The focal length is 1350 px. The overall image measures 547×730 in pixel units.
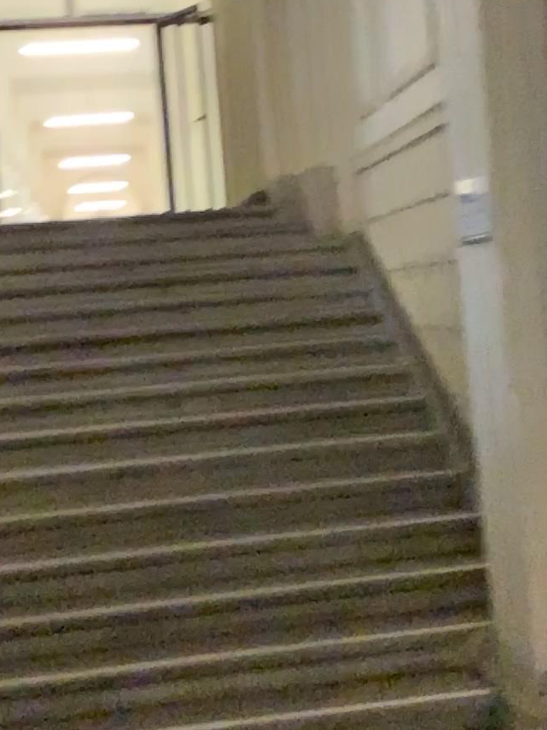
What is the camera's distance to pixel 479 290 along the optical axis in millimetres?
4760

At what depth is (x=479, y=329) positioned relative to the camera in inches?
189

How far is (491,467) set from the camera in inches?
190

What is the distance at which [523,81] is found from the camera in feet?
14.8

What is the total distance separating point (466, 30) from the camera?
4588 millimetres

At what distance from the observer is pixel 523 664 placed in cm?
471
